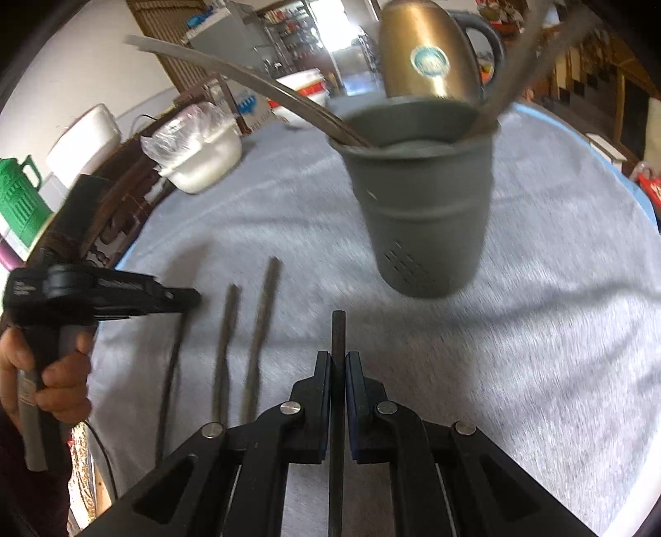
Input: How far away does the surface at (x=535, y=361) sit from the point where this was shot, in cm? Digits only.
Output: 10.6
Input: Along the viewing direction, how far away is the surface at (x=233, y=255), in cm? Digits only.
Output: 24.9
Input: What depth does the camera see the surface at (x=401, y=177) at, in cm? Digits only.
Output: 8.5
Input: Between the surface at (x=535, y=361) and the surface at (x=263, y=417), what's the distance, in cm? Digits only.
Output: 14.0
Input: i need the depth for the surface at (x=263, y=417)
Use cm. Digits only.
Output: 7.2
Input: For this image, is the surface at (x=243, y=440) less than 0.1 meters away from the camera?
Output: yes
